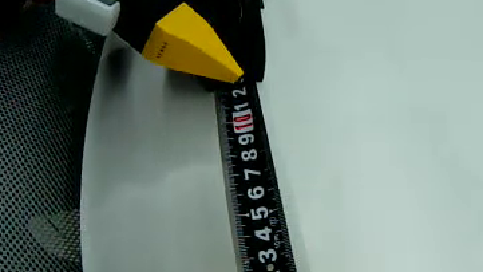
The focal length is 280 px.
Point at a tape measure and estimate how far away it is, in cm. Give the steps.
Position in the image: (261, 239)
Endpoints: (231, 209), (280, 200)
Apparent span = sqrt((280 - 231)^2 + (209 - 200)^2) = 50 px
Actual span ≈ 2.3 cm
Depth = focal length * actual span / apparent span = 280 * 2.3 / 50 = 12.9 cm
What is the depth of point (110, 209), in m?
0.14
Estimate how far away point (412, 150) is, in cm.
14.1
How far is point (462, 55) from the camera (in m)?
0.16
